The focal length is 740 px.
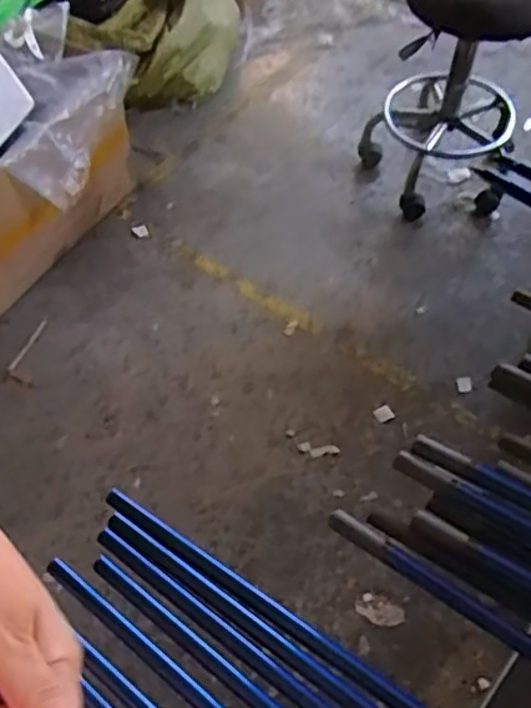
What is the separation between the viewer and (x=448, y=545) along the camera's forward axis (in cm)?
53.1

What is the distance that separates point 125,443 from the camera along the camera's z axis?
152.7 cm

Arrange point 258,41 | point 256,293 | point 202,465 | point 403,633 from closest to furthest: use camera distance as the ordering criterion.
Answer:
point 403,633
point 202,465
point 256,293
point 258,41

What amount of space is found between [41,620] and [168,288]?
1503 millimetres

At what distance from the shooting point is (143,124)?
2.062 meters

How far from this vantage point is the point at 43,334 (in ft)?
5.379

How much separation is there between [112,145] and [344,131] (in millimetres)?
659

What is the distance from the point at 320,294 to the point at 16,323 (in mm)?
700

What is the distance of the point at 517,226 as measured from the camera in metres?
1.875

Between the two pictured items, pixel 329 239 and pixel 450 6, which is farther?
pixel 329 239

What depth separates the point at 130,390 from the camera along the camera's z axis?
61.44 inches

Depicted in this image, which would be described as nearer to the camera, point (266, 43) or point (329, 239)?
point (329, 239)

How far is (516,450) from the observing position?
0.582 metres

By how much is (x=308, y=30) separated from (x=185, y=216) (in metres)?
0.829

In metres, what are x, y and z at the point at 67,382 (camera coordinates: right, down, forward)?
(-0.425, 0.061, 1.557)

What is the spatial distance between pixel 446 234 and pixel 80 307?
0.892m

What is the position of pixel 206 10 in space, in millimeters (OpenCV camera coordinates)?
(-162, -898, 2045)

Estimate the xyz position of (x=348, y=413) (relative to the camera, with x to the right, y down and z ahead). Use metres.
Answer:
(0.170, 0.126, 1.549)

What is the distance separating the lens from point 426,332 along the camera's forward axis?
1.670 m

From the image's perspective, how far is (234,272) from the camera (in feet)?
5.812

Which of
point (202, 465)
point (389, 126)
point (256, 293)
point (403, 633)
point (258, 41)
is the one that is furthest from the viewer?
point (258, 41)

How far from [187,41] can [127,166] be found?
0.384 m

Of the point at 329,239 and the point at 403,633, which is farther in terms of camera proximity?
the point at 329,239
